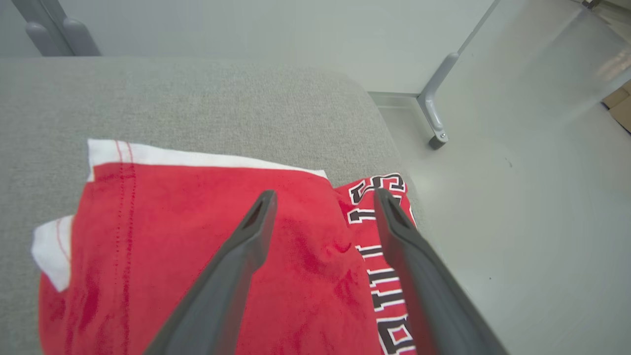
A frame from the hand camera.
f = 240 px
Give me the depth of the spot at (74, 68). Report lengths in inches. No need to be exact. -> 10
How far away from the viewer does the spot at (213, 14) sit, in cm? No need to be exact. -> 51
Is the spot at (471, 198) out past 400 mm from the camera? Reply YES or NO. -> YES.
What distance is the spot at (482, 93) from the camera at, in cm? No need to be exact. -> 109
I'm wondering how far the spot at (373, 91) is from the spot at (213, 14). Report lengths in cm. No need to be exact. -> 51
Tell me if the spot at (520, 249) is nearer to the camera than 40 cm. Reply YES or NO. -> NO.
